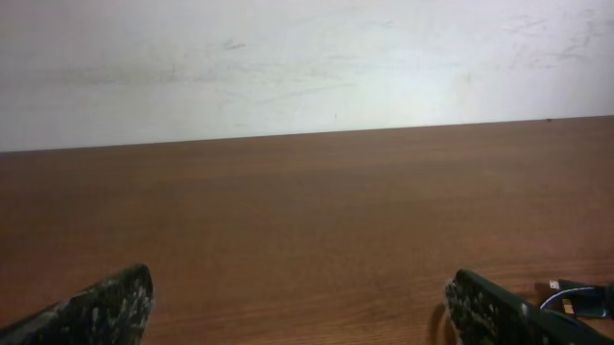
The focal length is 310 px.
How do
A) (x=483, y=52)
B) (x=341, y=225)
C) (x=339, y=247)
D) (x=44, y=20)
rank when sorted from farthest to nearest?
(x=483, y=52) → (x=44, y=20) → (x=341, y=225) → (x=339, y=247)

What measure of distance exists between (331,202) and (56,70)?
521 mm

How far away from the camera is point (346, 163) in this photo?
20.39 inches

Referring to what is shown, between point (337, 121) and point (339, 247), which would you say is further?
point (337, 121)

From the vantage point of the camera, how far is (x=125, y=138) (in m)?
0.597

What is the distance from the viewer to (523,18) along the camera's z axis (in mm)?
573

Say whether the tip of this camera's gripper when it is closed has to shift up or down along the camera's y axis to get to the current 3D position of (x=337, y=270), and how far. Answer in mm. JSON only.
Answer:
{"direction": "down", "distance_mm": 66}

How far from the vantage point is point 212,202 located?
0.426 meters

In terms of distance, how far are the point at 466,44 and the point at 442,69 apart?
59mm

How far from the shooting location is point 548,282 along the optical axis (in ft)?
0.988

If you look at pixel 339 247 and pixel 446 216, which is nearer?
pixel 339 247

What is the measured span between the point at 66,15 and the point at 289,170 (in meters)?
0.432

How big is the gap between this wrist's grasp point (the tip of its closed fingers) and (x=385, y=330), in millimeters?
204

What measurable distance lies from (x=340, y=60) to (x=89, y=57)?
1.419ft

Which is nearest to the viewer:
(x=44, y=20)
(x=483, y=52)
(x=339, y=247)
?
(x=339, y=247)

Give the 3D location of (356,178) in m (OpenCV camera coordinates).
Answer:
(0.074, 0.008, 0.474)

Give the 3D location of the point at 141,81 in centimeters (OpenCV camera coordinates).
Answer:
(-29.6, -16.3, 55.2)

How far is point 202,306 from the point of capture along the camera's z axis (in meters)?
0.283

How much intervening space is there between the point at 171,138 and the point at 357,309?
491mm

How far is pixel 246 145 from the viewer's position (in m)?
0.588

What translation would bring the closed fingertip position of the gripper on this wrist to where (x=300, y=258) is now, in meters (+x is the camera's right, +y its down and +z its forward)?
(-0.007, 0.058, 0.239)

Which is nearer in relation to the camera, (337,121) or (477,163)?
(477,163)

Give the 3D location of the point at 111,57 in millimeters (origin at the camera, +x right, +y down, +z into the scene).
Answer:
(-335, -197, 528)

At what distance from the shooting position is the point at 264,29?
53.3 centimetres

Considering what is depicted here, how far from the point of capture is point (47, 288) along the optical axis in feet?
0.989

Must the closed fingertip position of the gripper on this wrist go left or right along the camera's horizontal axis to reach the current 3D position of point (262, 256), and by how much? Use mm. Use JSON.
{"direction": "left", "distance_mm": 48}

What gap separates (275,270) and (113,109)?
463mm
